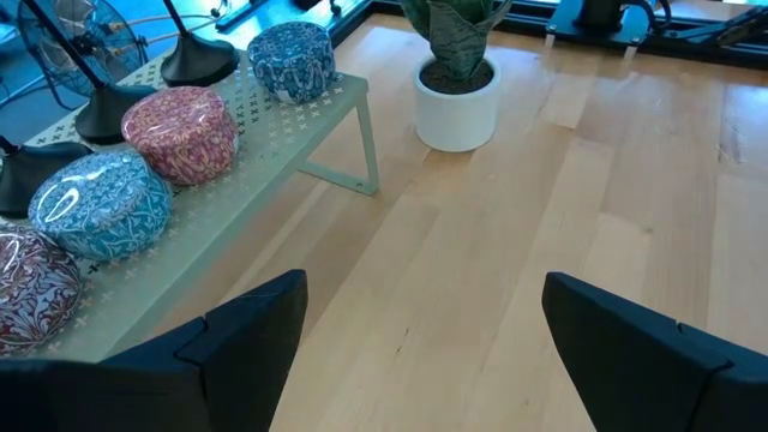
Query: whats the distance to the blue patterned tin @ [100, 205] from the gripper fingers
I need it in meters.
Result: 0.18 m
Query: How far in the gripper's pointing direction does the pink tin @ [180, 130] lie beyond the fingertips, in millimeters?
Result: 136 mm
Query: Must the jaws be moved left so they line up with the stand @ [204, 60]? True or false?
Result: true
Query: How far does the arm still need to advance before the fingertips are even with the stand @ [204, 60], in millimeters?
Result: 259 mm
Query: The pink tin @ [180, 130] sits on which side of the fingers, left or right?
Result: left
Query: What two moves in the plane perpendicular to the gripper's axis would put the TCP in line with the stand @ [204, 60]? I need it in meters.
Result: 0.17 m to the left, then 0.07 m up
